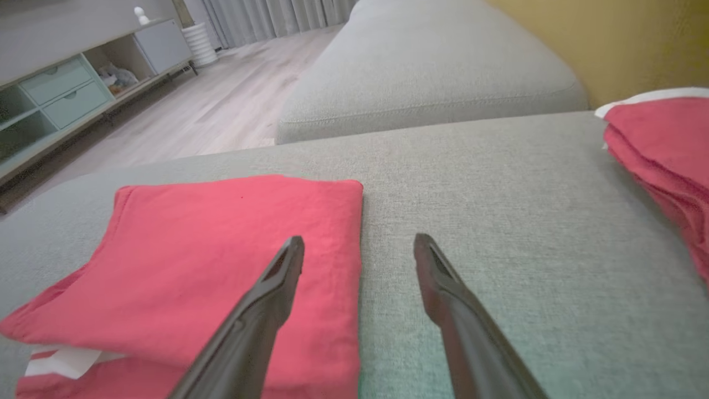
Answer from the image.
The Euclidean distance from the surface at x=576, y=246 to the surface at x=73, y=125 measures 2.381 meters.
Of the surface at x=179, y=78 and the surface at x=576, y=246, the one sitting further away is the surface at x=179, y=78.
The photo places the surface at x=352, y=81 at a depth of 0.508 meters.
